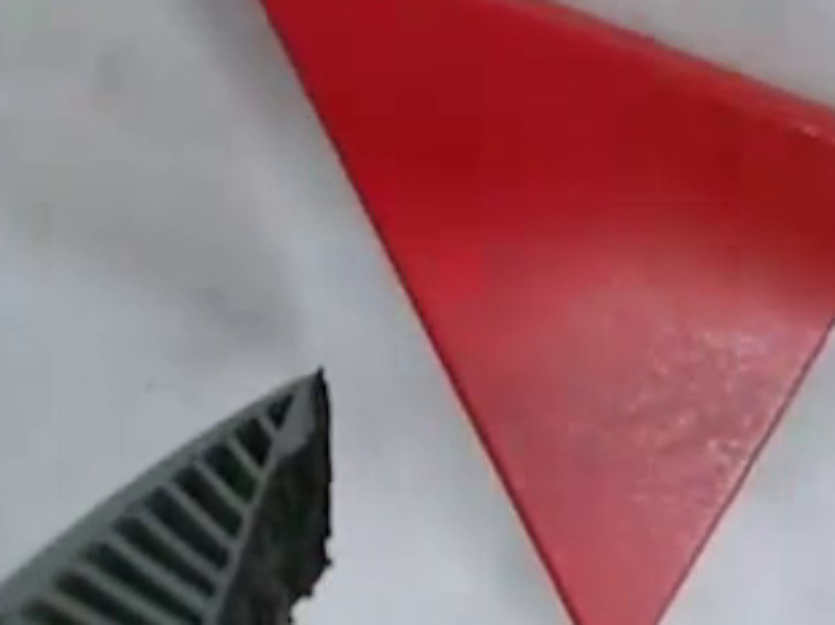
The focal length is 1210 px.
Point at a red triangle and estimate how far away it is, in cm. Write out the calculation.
Pixel: (631, 235)
Endpoints: (410, 290), (795, 97)
Span in the image = √((795 - 410)² + (290 - 97)²) = 431 px
Actual span ≈ 4.0 cm
Distance from the camera = focal length · actual span / span in the image = 1210 · 4.0 / 431 = 11.2 cm
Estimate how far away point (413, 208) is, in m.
0.112
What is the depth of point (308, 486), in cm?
11.1
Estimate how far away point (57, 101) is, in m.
0.117
